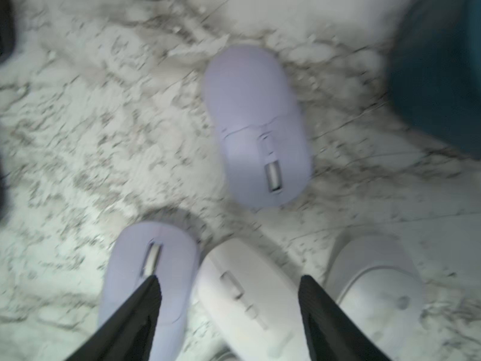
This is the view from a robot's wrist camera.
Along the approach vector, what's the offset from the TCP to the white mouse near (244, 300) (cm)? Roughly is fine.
2 cm.
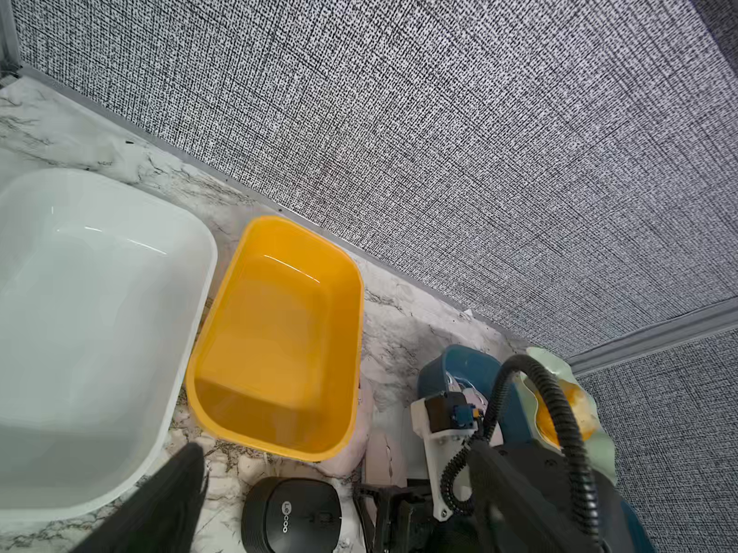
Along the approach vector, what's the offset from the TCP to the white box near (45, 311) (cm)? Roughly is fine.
16 cm.
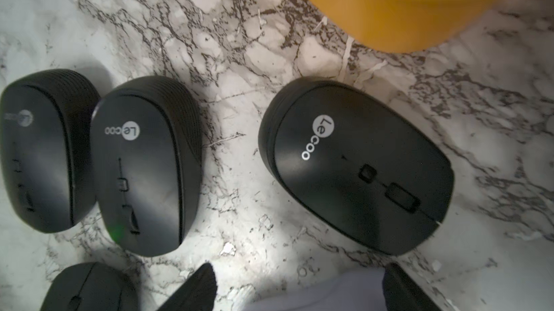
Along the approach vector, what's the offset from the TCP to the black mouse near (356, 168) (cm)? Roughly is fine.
2 cm.
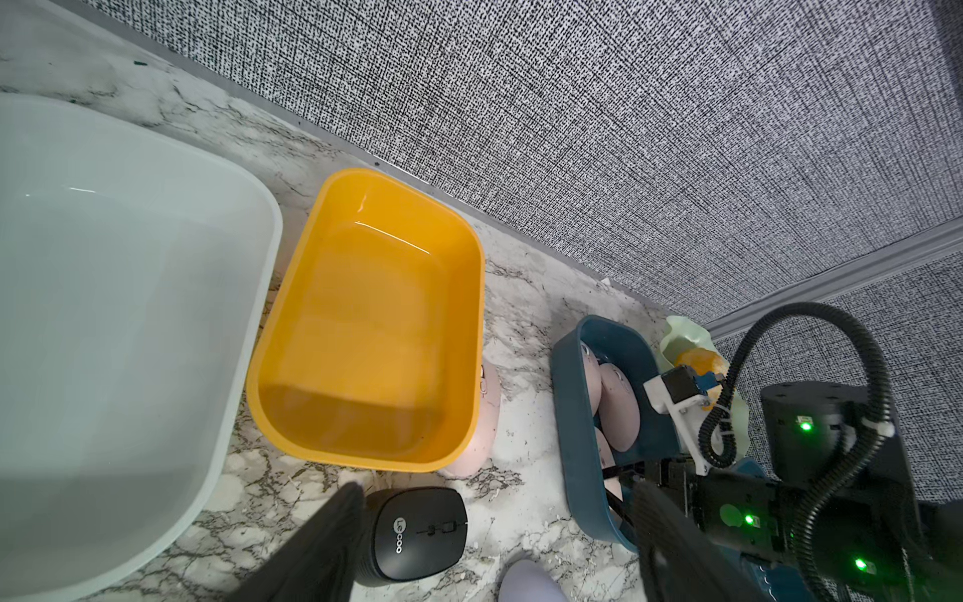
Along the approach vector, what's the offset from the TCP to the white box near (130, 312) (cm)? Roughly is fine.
14 cm.
